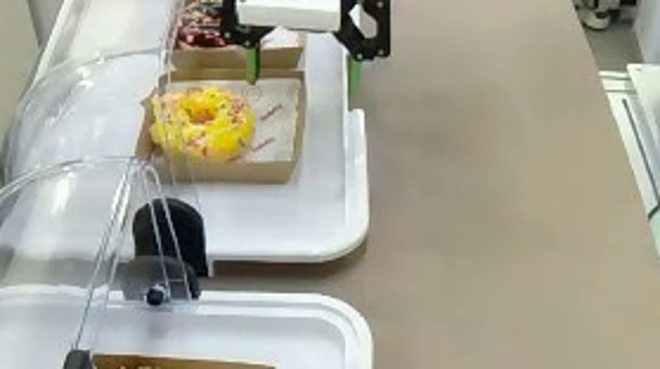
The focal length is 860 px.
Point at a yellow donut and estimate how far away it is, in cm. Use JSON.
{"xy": [197, 121], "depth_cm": 76.8}
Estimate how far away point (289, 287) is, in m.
0.659
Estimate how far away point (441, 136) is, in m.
0.768
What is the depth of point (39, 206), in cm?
72.7
